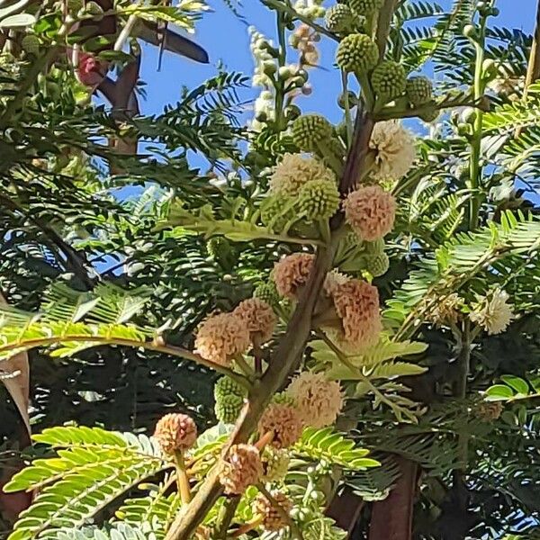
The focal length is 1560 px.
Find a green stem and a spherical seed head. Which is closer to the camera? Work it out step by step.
Green stem: pixel (476, 130), depth: about 76.2 cm
Spherical seed head: pixel (358, 312), depth: about 51.3 cm
Compare the depths: 51.3 < 76.2
Closer: spherical seed head
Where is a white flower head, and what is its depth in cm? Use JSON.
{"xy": [391, 150], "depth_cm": 53.8}
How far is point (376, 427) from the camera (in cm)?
71.8
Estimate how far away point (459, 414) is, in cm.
70.2
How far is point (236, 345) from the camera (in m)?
0.52
